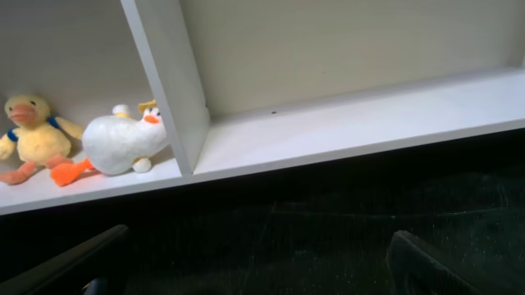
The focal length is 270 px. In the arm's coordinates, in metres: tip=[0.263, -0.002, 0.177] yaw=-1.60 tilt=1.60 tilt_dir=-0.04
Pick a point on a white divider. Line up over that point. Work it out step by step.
White divider: at (168, 82)
Spot straight below the gripper: below the image
Error right in the image ≈ -0.101 m
Error up in the image ≈ 0.218 m
Image right, in the arm's axes = (cos(yaw), sin(yaw)) = (cos(-1.60), sin(-1.60)) = (-0.029, -1.000)
Image up, in the arm's axes = (-sin(yaw), cos(yaw)) = (1.000, -0.029)
Move = error right × image right + error up × image up = -0.101 × (-0.029, -1.000) + 0.218 × (1.000, -0.029) = (0.221, 0.095) m
Target = tip + move = (0.263, -0.002) + (0.221, 0.095) = (0.484, 0.093) m
Distance to move = √(0.221² + 0.095²) = 0.241 m
Lined up to begin with (within 0.02 m)? 0.241 ≥ 0.02, so no
